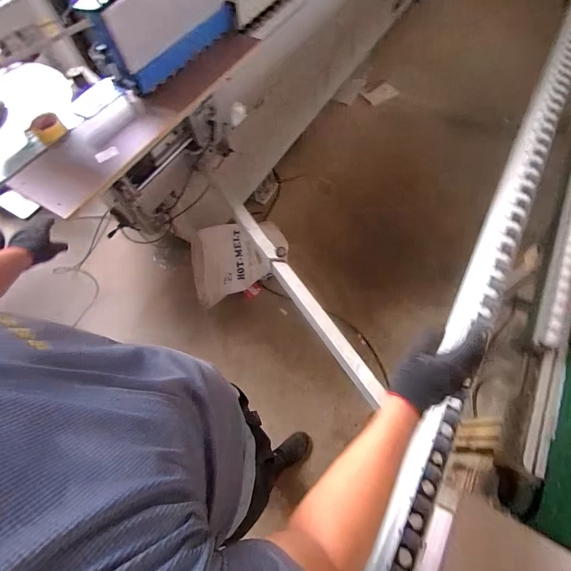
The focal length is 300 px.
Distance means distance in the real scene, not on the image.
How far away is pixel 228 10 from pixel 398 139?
1.434 meters

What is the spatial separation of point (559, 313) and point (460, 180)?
131.8cm

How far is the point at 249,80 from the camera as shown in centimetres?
143.8

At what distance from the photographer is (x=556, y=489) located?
58.3 centimetres

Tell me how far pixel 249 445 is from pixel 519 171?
2.993 feet

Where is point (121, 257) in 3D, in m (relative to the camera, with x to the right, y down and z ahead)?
(-0.945, -0.160, 1.750)

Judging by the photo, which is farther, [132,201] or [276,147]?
[276,147]

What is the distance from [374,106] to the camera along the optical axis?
244.0 centimetres

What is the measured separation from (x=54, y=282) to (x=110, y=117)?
979 mm

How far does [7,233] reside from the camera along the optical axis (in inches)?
32.80

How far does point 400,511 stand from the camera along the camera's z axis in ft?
1.568

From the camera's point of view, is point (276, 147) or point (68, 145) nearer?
point (68, 145)

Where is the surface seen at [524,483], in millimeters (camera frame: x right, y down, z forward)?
(478, 397, 608)

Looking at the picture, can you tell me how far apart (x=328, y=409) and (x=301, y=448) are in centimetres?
22.1

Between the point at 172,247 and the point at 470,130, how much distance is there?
6.504 ft

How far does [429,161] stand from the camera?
1946 mm

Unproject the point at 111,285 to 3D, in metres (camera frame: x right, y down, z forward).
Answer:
(-0.947, -0.001, 1.651)

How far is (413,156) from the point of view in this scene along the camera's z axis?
2030 mm

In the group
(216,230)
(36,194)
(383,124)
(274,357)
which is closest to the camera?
(36,194)

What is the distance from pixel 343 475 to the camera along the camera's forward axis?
1.318 feet

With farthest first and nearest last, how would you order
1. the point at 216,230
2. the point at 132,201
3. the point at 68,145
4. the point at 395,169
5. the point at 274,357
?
1. the point at 395,169
2. the point at 274,357
3. the point at 216,230
4. the point at 132,201
5. the point at 68,145

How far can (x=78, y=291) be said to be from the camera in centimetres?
158.1

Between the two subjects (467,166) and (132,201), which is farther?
(467,166)
